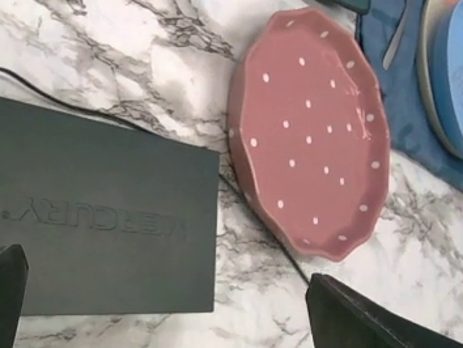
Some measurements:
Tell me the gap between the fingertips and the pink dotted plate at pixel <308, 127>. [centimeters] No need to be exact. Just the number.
29

